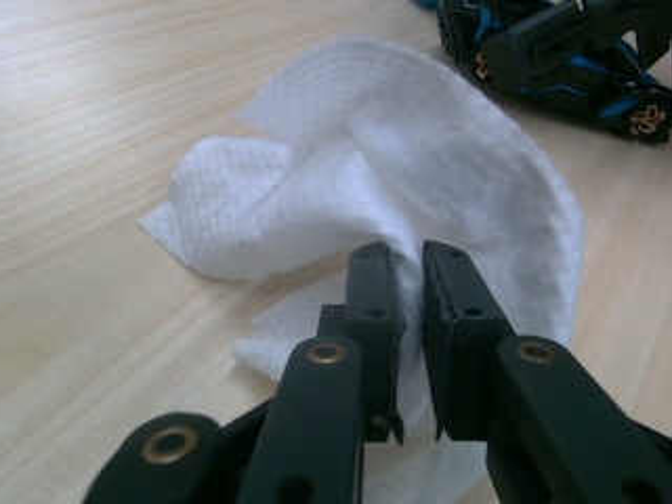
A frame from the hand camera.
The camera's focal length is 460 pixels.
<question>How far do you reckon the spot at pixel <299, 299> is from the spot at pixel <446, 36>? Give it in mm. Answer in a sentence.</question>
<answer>Taking depth into account, the spot at pixel <299, 299> and the spot at pixel <446, 36> are 181 millimetres apart.</answer>
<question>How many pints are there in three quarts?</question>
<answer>Six pints</answer>
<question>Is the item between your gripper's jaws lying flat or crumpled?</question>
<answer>It is crumpled.</answer>
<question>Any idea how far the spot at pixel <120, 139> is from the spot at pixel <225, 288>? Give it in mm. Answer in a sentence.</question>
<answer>A straight line from the spot at pixel <120, 139> to the spot at pixel <225, 288> would be 76 millimetres long.</answer>
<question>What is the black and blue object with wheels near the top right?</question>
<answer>It looks like a toy car.</answer>
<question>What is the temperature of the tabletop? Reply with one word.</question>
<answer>Unknown</answer>
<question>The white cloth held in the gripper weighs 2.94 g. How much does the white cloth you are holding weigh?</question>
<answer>2.94 g</answer>
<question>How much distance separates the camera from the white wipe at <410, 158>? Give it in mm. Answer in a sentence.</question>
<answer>From the look of it, the white wipe at <410, 158> is 101 millimetres from the camera.</answer>
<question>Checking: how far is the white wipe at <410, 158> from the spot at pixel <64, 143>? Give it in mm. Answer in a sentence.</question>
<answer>The direct distance between the white wipe at <410, 158> and the spot at pixel <64, 143> works out to 124 millimetres.</answer>
